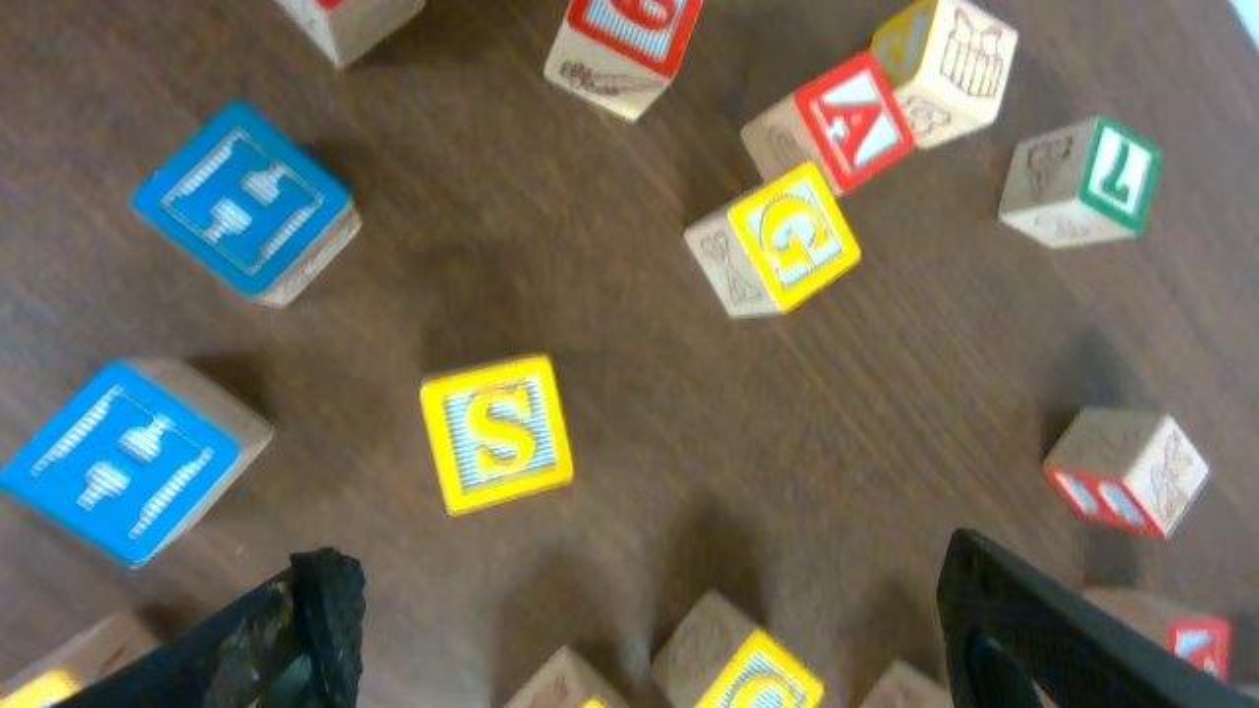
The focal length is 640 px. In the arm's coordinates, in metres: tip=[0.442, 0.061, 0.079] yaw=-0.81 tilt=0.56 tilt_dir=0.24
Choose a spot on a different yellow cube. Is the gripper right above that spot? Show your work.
Different yellow cube: pixel (492, 404)
Going straight down, the gripper lands at: (532, 481)
Offset right in the picture ≈ -0.013 m
Offset up in the picture ≈ 0.024 m
Picture right, in the arm's axes = (cos(yaw), sin(yaw)) = (cos(-0.81), sin(-0.81)) = (0.689, -0.724)
Picture up, in the arm's axes = (-sin(yaw), cos(yaw)) = (0.724, 0.689)
Move = offset right * picture right + offset up * picture up = -0.013 * (0.689, -0.724) + 0.024 * (0.724, 0.689) = (0.008, 0.026) m
New position = tip + move = (0.442, 0.061) + (0.008, 0.026) = (0.450, 0.087) m
Length of the move = sqrt(0.008^2 + 0.026^2) = 0.027 m
Lined up (within 0.02 m)? 0.027 >= 0.02, so no
